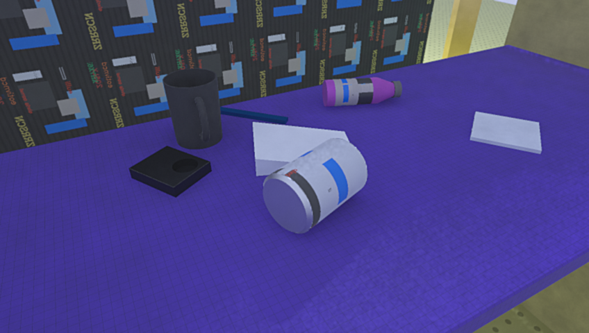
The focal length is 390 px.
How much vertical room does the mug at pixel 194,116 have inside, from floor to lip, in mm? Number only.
98
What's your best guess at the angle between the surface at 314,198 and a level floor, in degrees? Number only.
60
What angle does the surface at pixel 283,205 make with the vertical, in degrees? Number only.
0
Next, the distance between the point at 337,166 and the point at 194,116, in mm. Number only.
241
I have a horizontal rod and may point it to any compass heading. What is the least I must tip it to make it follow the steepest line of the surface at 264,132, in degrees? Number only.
11
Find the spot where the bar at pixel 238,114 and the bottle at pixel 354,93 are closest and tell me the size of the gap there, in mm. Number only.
79
